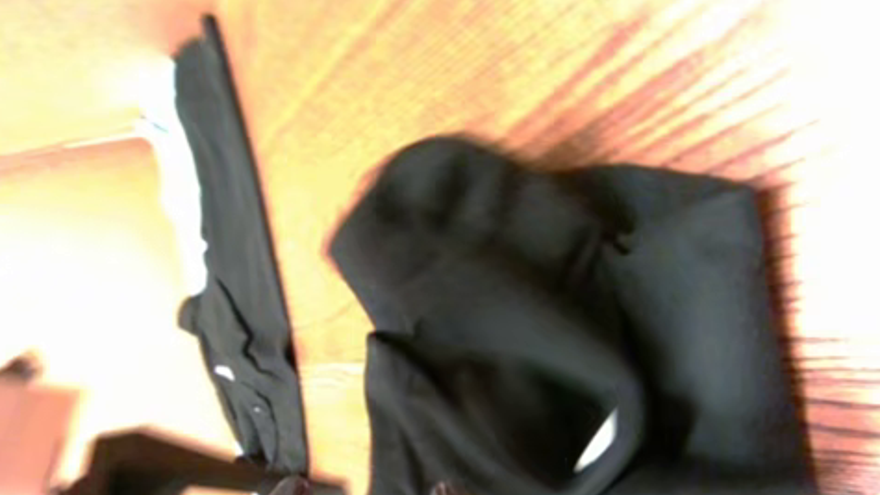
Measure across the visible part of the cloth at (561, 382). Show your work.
Physical span ≈ 18.2 cm
Edges: (365, 382), (788, 382)
Span in pixels = 788 - 365 = 423 px
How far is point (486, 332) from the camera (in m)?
0.250
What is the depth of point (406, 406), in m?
0.282
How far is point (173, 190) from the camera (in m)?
0.861
